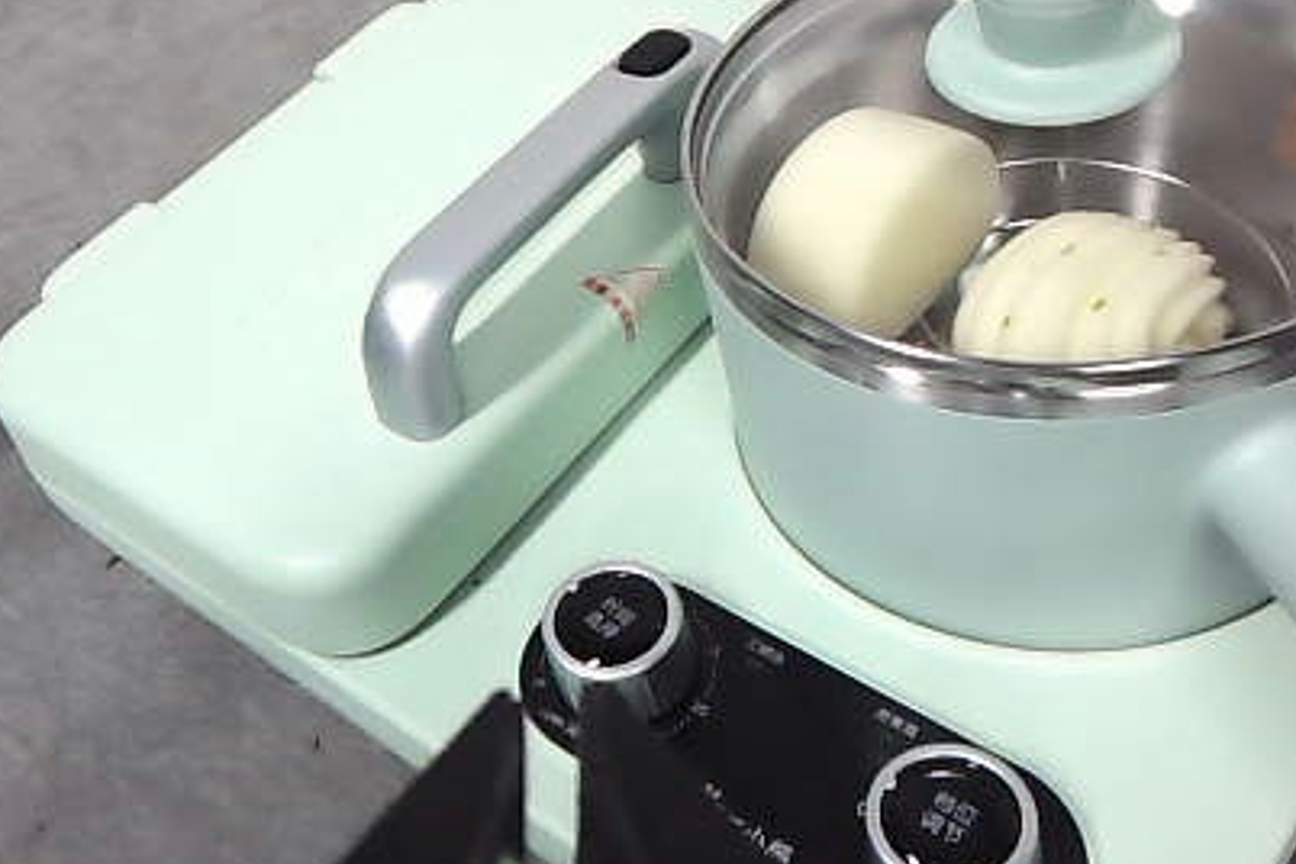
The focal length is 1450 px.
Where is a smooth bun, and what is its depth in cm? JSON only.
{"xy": [865, 217], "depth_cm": 33.5}
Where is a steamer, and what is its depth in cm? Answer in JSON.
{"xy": [1100, 446], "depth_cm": 27.4}
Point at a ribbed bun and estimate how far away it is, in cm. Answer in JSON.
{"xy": [1094, 291], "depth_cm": 31.3}
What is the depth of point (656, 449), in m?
0.388
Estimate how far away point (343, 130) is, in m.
0.459
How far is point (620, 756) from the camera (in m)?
0.107
